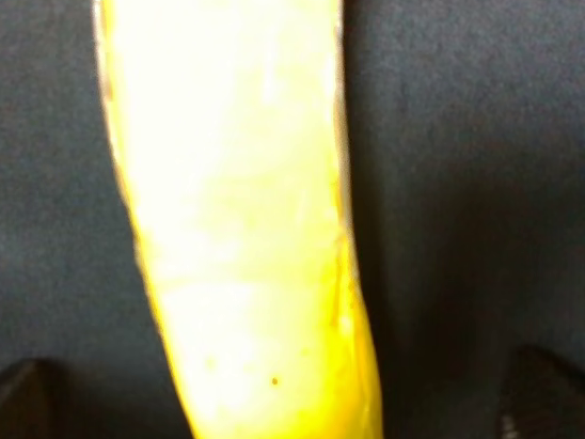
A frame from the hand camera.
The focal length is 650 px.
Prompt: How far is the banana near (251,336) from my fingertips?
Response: My estimate: 0.037 m.

